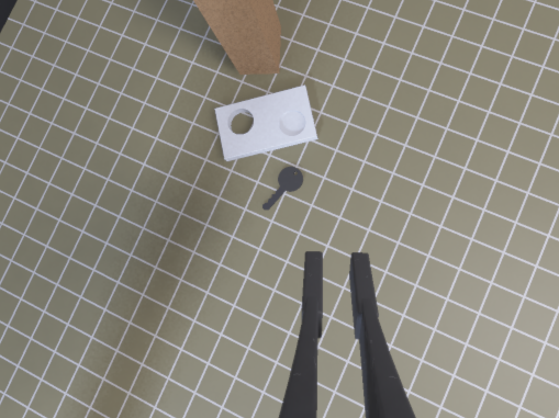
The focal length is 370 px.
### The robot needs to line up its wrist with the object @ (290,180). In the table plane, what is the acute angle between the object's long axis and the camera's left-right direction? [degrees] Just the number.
56

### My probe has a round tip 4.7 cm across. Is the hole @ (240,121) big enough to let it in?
Nope

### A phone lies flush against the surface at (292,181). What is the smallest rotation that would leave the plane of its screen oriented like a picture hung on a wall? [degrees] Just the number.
90

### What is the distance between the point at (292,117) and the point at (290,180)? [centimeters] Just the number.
6.6

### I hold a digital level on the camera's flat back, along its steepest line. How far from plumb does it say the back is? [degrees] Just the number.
77

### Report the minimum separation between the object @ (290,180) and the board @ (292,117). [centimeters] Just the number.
2.2

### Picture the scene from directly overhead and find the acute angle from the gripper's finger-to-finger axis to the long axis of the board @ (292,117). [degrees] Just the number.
14

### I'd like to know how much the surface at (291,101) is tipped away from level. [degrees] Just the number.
0

